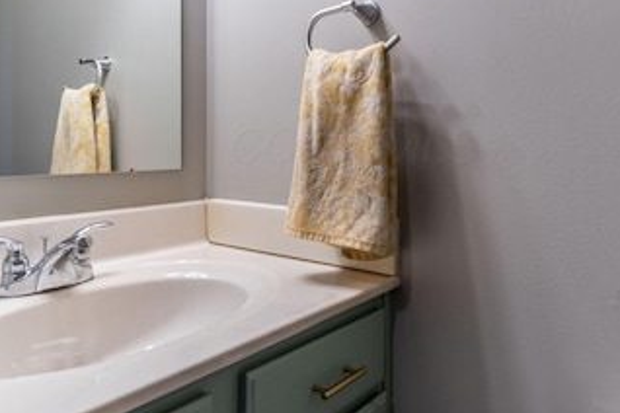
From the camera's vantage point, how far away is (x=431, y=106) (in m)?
0.98

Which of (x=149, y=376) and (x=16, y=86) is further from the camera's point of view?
(x=16, y=86)

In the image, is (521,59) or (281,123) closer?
(521,59)

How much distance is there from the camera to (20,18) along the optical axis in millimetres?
1046

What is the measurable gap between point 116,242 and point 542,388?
0.84 meters

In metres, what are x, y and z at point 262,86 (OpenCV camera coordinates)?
(-0.10, -0.27, 1.23)

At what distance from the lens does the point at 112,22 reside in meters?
1.17

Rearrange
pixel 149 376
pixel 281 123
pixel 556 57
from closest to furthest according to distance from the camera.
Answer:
1. pixel 149 376
2. pixel 556 57
3. pixel 281 123

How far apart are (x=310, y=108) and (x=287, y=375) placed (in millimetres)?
458

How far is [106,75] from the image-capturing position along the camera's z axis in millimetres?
1170

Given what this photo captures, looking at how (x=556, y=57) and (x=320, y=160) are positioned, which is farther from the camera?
(x=320, y=160)

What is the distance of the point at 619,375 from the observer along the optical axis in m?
0.84

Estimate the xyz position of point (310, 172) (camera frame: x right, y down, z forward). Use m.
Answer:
(0.00, -0.07, 1.02)

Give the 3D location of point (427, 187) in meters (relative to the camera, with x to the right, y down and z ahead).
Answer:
(0.22, -0.04, 1.00)

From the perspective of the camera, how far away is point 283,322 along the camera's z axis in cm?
82

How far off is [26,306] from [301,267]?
467 millimetres

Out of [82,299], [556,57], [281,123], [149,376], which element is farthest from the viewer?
[281,123]

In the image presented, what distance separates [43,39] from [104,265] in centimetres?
45

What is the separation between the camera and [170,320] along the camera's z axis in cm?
106

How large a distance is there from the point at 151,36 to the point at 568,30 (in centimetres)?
87

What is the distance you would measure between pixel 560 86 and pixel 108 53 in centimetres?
89

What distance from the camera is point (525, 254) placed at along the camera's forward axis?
90 cm

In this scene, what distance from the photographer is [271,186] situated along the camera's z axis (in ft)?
4.01
